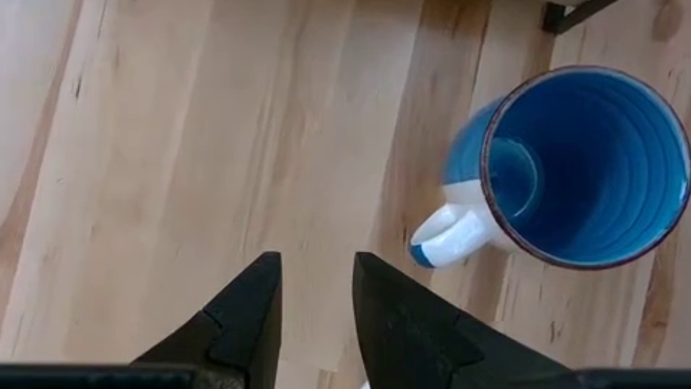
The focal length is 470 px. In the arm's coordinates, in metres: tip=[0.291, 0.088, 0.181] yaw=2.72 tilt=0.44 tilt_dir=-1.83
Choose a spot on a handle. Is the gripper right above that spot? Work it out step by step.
Handle: pixel (452, 234)
Going straight down, the gripper lands at: (321, 247)
Gap right in the image: about 0.062 m
Gap up in the image: about 0.009 m
Image right, in the arm's axes = (cos(yaw), sin(yaw)) = (cos(2.72), sin(2.72)) = (-0.912, 0.409)
Image up, in the arm's axes = (-sin(yaw), cos(yaw)) = (-0.409, -0.912)
Move = gap right * image right + gap up * image up = 0.062 * (-0.912, 0.409) + 0.009 * (-0.409, -0.912) = (-0.060, 0.017) m
Goal = tip + move = (0.291, 0.088) + (-0.060, 0.017) = (0.231, 0.105) m
Length of the move = sqrt((-0.060)^2 + 0.017^2) = 0.062 m
Lined up (within 0.02 m)? 0.062 >= 0.02, so no
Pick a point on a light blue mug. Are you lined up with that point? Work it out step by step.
Light blue mug: pixel (570, 169)
Going straight down, the gripper lands at: (321, 247)
Gap right in the image: about 0.139 m
Gap up in the image: about 0.044 m
Image right, in the arm's axes = (cos(yaw), sin(yaw)) = (cos(2.72), sin(2.72)) = (-0.912, 0.409)
Image up, in the arm's axes = (-sin(yaw), cos(yaw)) = (-0.409, -0.912)
Move = gap right * image right + gap up * image up = 0.139 * (-0.912, 0.409) + 0.044 * (-0.409, -0.912) = (-0.145, 0.017) m
Goal = tip + move = (0.291, 0.088) + (-0.145, 0.017) = (0.146, 0.105) m
Length of the move = sqrt((-0.145)^2 + 0.017^2) = 0.146 m
Lined up (within 0.02 m)? 0.146 >= 0.02, so no
